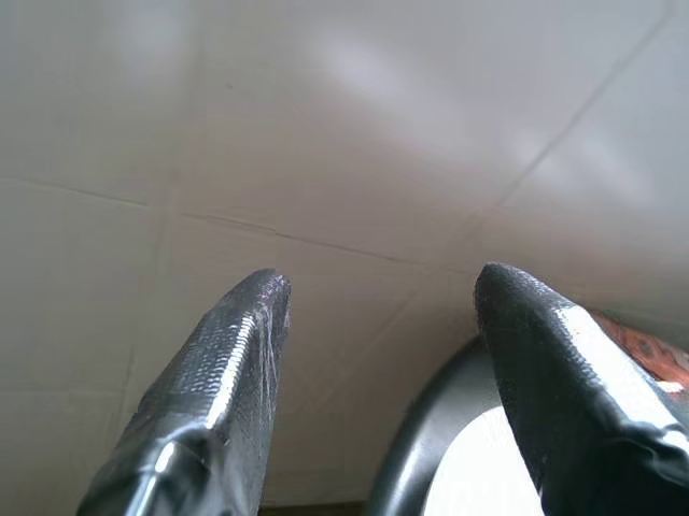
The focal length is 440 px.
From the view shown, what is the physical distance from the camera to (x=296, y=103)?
0.212 m

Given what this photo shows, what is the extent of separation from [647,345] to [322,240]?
0.310 metres

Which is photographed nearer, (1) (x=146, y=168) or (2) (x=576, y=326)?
(2) (x=576, y=326)

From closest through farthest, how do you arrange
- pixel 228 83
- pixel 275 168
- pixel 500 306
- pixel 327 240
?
1. pixel 500 306
2. pixel 228 83
3. pixel 275 168
4. pixel 327 240

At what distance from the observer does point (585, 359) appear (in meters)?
0.064

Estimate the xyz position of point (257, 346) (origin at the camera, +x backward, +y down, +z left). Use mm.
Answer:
(-73, 16, 14)

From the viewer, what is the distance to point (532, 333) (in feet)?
0.242

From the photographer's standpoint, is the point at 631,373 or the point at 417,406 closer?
the point at 631,373

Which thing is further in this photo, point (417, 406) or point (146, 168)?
point (417, 406)

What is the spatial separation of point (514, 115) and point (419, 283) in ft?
0.485

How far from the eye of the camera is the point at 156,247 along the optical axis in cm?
26.9

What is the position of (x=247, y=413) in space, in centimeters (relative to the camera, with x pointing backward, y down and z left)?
(-6.6, 2.4, 1.5)

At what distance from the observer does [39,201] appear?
0.232 metres

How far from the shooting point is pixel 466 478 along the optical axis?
201mm

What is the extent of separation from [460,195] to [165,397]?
246 mm

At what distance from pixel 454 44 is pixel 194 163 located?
14.2 centimetres

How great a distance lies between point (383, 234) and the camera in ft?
0.963

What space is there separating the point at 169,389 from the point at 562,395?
0.188 ft

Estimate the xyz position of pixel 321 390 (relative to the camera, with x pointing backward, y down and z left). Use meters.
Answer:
(-0.461, 0.146, 0.024)

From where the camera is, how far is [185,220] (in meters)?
0.256

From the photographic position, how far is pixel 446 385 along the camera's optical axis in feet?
0.919

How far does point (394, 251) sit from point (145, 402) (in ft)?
0.838

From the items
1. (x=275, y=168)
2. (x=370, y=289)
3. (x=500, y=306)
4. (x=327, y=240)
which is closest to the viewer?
(x=500, y=306)
